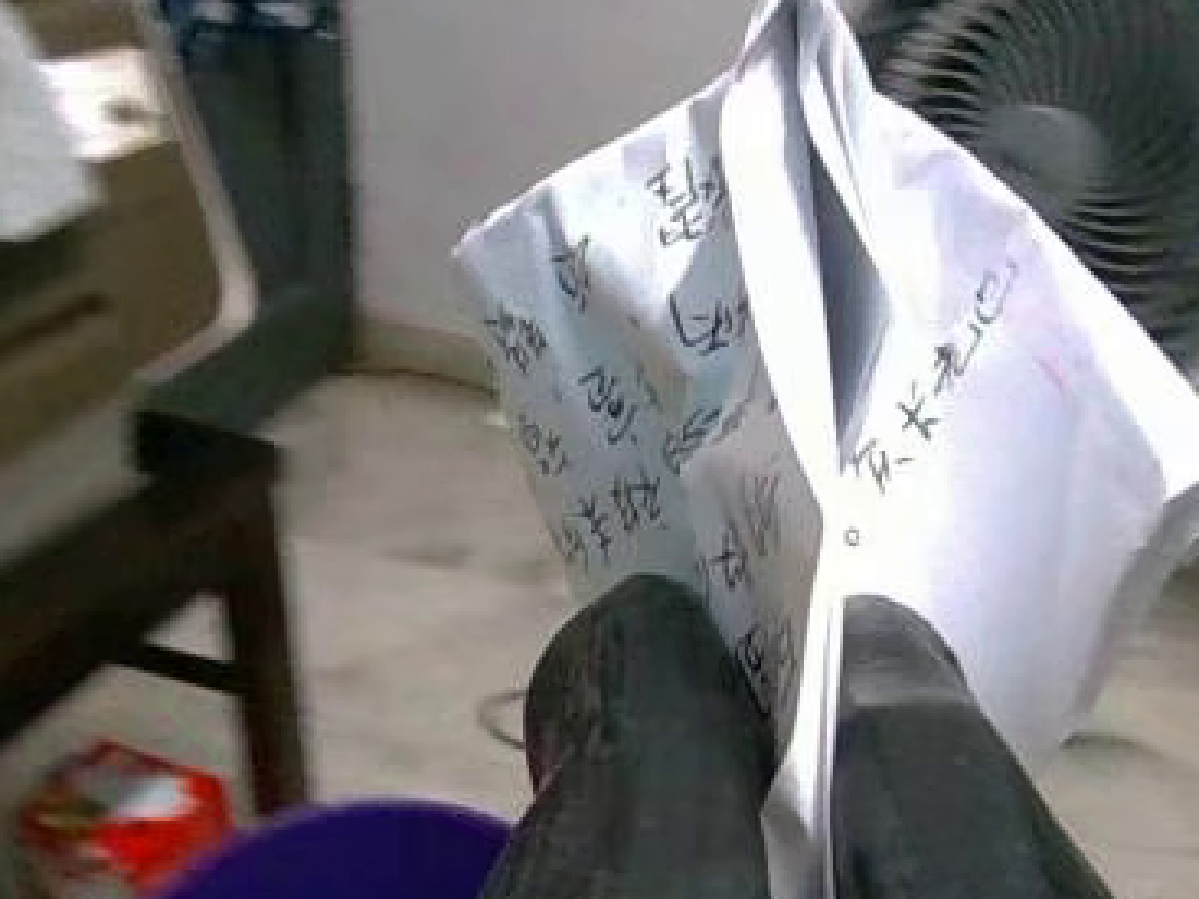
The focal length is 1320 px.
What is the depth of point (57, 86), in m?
0.665
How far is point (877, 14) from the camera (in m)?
0.674
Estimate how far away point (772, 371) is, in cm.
8.5
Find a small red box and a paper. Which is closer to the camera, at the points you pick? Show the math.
Small red box: pixel (122, 818), depth ≈ 101.5 cm
Paper: pixel (811, 371), depth ≈ 8.4 cm
Depths: 8.4 < 101.5
Answer: paper
